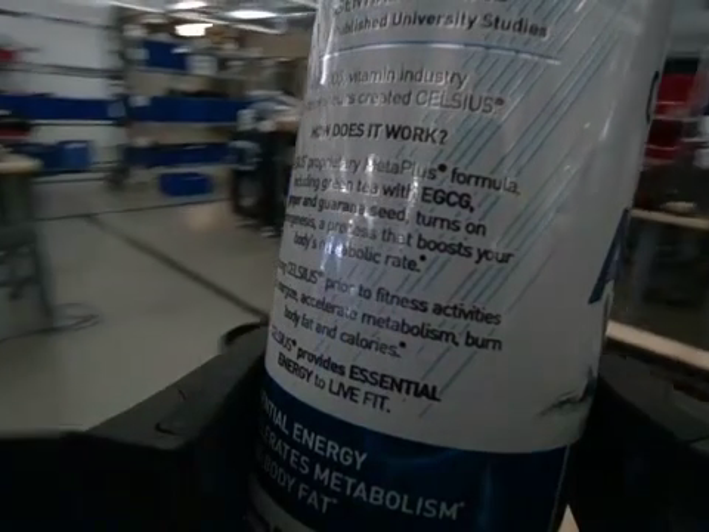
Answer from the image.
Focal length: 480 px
From the camera, how far is the can near column 440, row 253? Report lengths in cm. Number only.
Answer: 6.3
Estimate, in the real 3D scene, the distance from point column 420, row 170 to the can near column 440, row 253. Report lengths in cm. Number only.
Answer: 1.1
Tell me the distance from the viewpoint to point column 244, row 145. Report lengths in cm. Number only.
Answer: 418.7
Depth difference? point column 130, row 220 vs. point column 350, row 485. Report lengths in cm. Number only.
Answer: 427.8
